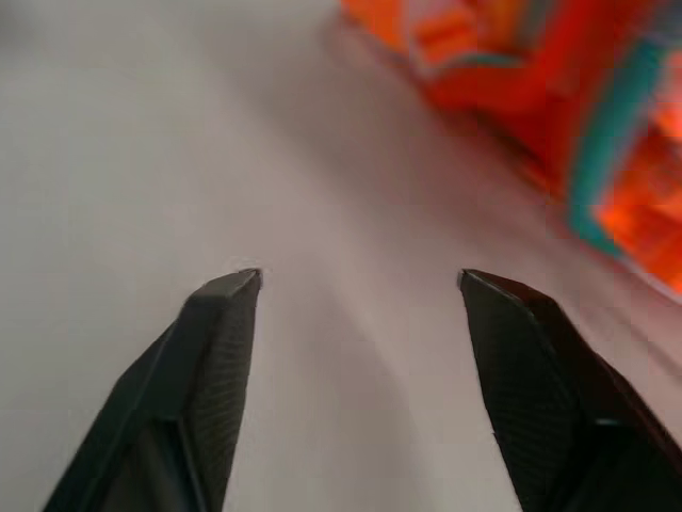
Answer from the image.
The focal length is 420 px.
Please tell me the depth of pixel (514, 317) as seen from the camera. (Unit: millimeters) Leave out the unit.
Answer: 74
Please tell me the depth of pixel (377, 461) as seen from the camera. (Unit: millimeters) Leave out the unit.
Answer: 99
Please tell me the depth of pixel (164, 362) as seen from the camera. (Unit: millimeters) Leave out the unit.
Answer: 63
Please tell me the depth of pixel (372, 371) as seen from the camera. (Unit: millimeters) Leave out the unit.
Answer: 124
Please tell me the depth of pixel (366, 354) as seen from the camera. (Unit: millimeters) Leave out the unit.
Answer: 129
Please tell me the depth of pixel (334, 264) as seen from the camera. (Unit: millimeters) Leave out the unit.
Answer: 154
